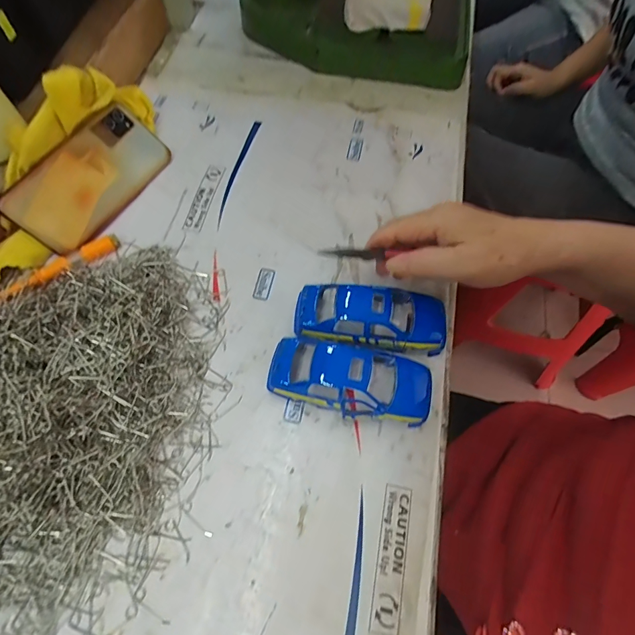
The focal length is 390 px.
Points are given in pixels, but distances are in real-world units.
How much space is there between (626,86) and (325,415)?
0.58 meters

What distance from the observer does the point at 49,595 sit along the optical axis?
26.3cm

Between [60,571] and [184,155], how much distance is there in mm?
402

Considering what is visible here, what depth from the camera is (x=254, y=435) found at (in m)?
0.31

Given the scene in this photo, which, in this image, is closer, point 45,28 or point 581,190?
point 45,28

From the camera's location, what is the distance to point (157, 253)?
15.04 inches

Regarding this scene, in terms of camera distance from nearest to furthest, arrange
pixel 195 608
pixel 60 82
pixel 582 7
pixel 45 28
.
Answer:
pixel 195 608
pixel 60 82
pixel 45 28
pixel 582 7

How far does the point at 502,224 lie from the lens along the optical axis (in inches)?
11.05

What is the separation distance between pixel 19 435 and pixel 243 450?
15.2 cm

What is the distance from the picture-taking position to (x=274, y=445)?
12.19 inches

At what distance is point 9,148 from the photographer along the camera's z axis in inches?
13.83

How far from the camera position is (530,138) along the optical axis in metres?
0.62

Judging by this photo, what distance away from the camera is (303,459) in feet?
1.00

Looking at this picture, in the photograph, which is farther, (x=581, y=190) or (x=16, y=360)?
(x=581, y=190)

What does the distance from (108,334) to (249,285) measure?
0.13 metres

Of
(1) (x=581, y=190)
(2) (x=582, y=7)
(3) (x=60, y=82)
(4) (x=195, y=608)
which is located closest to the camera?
(4) (x=195, y=608)

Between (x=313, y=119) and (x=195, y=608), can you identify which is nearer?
(x=195, y=608)

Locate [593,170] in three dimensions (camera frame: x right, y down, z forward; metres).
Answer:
(0.404, -0.216, 0.574)

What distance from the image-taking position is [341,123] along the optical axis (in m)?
0.47

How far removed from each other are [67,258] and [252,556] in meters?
0.31

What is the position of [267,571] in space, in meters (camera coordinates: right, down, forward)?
(-0.035, 0.176, 0.272)

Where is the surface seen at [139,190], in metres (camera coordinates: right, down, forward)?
(-0.193, -0.137, 0.423)

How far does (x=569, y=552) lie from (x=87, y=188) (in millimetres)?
490
